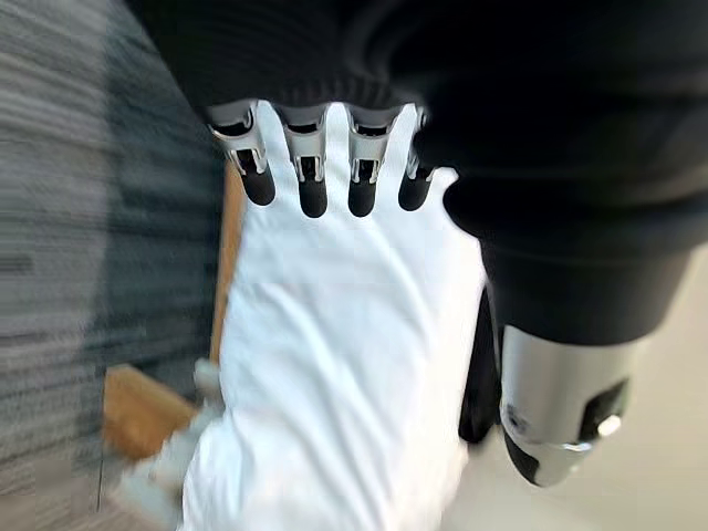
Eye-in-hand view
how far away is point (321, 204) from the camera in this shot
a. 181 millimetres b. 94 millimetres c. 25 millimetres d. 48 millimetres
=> a
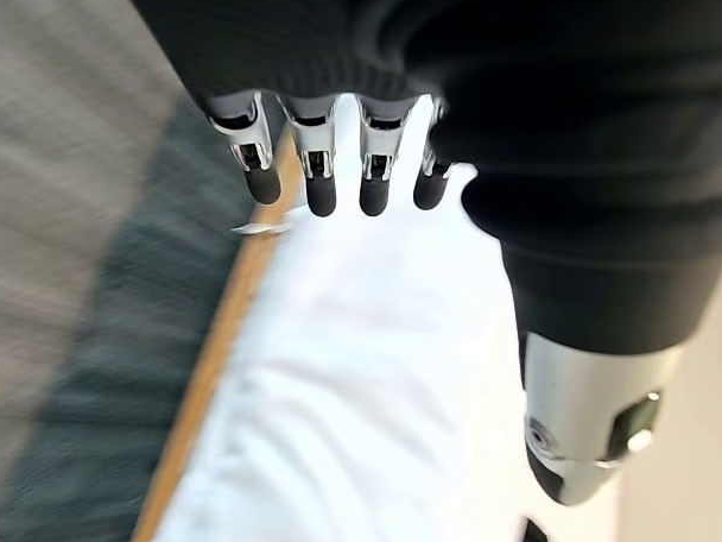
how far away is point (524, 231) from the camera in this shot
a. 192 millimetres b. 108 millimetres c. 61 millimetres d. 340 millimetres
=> c
